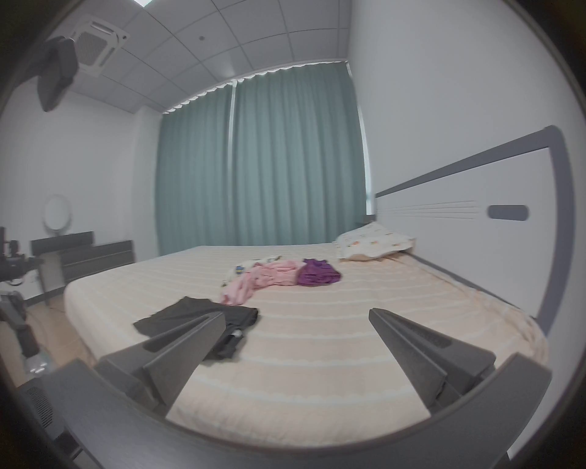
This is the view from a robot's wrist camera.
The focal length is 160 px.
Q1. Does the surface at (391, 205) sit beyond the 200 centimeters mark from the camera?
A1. No

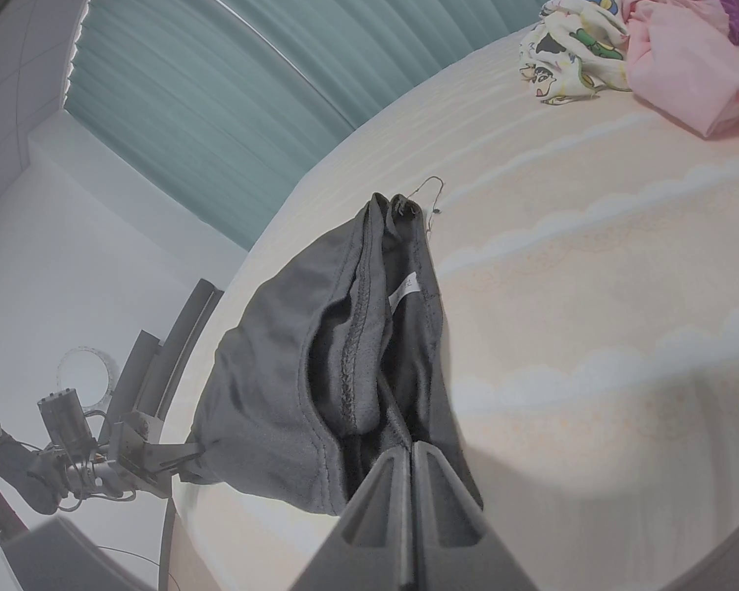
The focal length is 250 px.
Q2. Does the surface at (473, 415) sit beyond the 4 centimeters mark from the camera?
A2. Yes

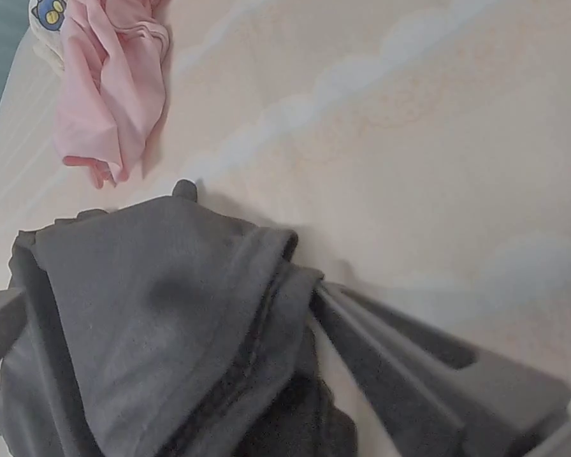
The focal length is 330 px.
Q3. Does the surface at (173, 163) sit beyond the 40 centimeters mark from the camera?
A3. No

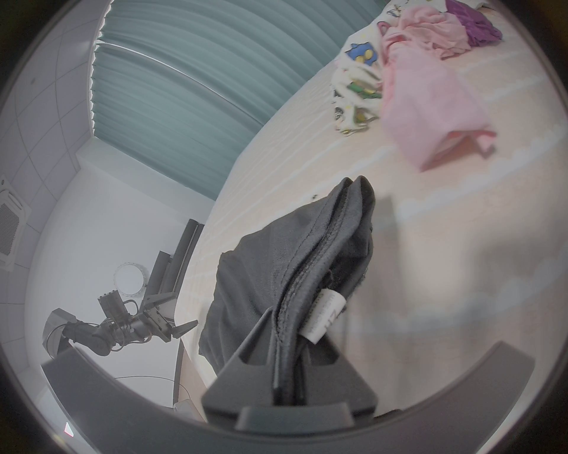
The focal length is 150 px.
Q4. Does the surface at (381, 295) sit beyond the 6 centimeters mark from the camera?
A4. Yes

